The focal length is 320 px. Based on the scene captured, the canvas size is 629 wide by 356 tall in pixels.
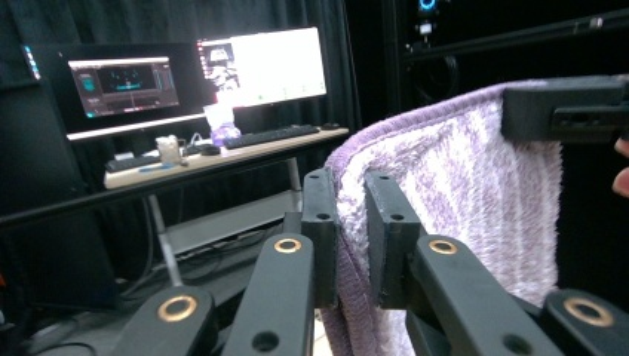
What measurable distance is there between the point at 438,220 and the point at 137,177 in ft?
3.98

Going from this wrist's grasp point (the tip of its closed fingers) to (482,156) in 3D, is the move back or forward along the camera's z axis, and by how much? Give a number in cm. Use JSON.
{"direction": "forward", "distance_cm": 2.7}

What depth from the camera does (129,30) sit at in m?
1.76

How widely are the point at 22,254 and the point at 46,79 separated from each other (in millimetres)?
883

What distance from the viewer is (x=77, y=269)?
1.44 meters

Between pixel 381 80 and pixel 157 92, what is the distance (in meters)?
1.03

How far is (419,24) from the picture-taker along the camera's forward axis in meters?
1.35

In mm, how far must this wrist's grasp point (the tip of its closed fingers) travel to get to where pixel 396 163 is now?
23

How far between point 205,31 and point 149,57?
0.64 meters

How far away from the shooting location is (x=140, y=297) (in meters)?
1.73

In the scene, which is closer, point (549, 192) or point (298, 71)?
point (549, 192)

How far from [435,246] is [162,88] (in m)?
1.65

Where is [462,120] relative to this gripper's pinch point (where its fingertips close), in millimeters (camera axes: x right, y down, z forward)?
(55, -33, 28)

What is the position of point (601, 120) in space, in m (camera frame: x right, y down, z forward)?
(0.114, -0.023, 0.127)

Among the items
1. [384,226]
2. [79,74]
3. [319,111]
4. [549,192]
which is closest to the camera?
[384,226]

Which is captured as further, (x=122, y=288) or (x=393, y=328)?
(x=122, y=288)

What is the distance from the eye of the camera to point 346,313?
0.08m

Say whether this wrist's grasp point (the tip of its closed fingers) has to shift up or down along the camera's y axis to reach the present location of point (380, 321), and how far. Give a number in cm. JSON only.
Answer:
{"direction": "down", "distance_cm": 3.1}

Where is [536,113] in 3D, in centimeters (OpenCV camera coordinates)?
(9.6, -2.8, 13.9)

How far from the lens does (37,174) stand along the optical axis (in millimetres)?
1322

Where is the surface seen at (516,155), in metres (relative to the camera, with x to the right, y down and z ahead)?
(0.093, -0.011, 0.148)

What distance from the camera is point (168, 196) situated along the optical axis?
1812mm

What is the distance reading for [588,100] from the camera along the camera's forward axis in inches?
5.05

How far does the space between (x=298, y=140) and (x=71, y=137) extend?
92.2 centimetres

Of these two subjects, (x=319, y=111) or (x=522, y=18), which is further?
(x=319, y=111)

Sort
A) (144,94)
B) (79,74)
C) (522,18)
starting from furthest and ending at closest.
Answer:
(144,94)
(79,74)
(522,18)

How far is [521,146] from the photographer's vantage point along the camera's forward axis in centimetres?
14.9
